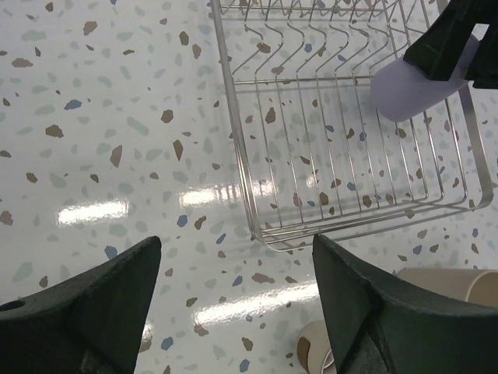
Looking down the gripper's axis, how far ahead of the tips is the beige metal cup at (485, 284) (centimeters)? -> 7.5 cm
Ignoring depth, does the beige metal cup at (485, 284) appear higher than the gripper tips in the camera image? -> No
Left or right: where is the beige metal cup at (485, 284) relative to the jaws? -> Right
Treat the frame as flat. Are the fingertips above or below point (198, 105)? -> Below
